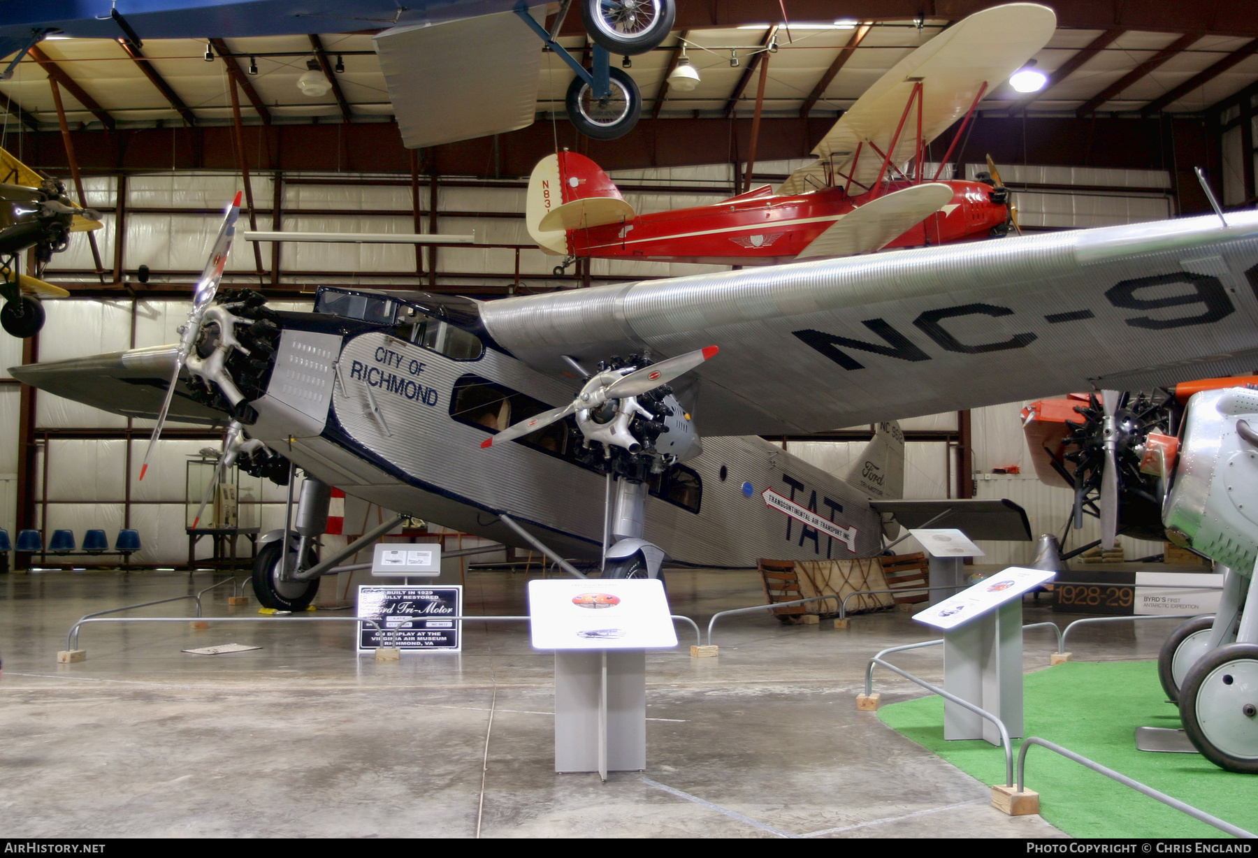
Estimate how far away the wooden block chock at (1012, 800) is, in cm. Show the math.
Opposite edges: (991, 799), (1039, 799)
Real size ~ 22.2 cm
Apparent size = 1039 - 991 = 48 px
Focal length ~ 870 px
Distance from the camera = focal length * real size / apparent size = 870 * 22.2 / 48 = 402.4 cm
